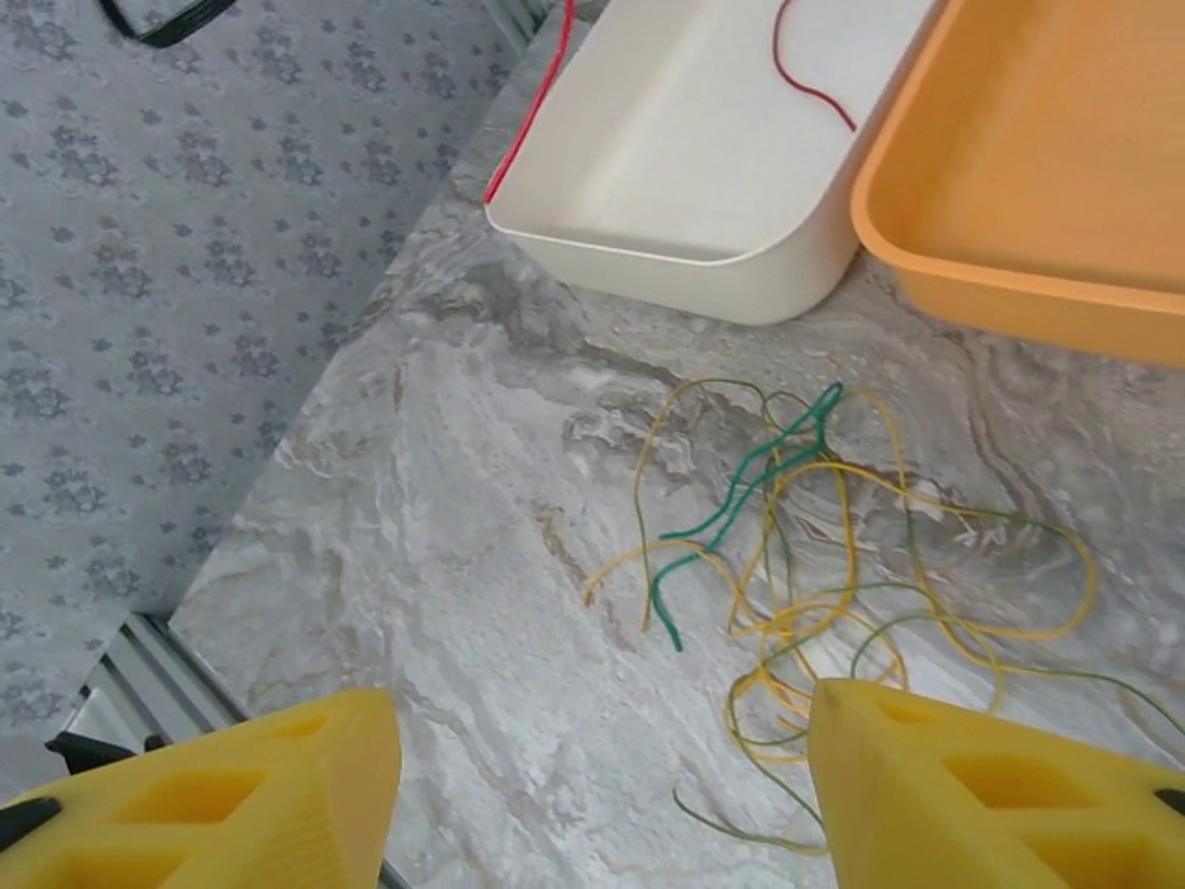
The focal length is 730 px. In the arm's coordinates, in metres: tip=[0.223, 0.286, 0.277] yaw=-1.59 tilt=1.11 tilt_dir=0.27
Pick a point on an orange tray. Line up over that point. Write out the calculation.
Orange tray: at (1019, 193)
Spot straight below the gripper: (939, 847)
Error right in the image ≈ 0.121 m
Error up in the image ≈ 0.295 m
Image right, in the arm's axes = (cos(yaw), sin(yaw)) = (cos(-1.59), sin(-1.59)) = (-0.019, -1.000)
Image up, in the arm's axes = (-sin(yaw), cos(yaw)) = (1.000, -0.019)
Move = error right * image right + error up * image up = 0.121 * (-0.019, -1.000) + 0.295 * (1.000, -0.019) = (0.293, -0.127) m
Goal = tip + move = (0.223, 0.286) + (0.293, -0.127) = (0.516, 0.159) m
Distance to move = sqrt(0.293^2 + (-0.127)^2) = 0.319 m
Lined up before the move (within 0.02 m)? 0.319 >= 0.02, so no
